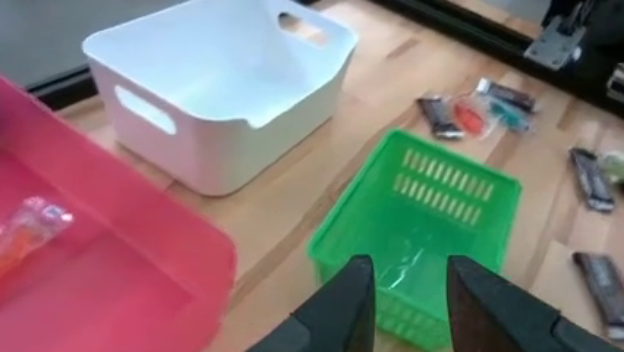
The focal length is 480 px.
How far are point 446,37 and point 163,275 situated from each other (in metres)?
0.50

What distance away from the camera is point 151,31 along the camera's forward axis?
409mm

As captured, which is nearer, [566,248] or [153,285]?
[153,285]

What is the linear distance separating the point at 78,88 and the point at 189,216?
22.8 centimetres

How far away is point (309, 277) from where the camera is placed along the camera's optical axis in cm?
33.4

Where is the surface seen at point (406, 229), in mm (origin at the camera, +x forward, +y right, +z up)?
(377, 77, -43)

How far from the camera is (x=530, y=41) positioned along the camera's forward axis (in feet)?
2.15

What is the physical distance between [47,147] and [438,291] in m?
0.29

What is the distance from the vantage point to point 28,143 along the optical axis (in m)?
0.36

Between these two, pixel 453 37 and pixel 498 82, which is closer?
pixel 498 82

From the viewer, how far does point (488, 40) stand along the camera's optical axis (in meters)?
0.63

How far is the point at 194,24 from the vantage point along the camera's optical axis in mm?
443

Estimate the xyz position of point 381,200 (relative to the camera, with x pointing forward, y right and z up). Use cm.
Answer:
(39.4, 5.9, -2.0)

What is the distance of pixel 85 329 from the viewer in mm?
289

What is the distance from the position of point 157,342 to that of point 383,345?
140 millimetres

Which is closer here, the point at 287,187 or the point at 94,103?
the point at 287,187

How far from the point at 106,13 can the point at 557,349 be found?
2582 millimetres

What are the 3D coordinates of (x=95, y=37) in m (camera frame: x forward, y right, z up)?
(0.367, -0.155, 0.100)

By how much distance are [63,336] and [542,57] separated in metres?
0.60

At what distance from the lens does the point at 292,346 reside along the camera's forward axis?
65 mm

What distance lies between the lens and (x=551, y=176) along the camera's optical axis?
1.487 feet

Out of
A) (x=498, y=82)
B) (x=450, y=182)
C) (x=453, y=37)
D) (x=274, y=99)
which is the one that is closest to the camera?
(x=450, y=182)

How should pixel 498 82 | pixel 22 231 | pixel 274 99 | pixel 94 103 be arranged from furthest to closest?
1. pixel 498 82
2. pixel 274 99
3. pixel 94 103
4. pixel 22 231
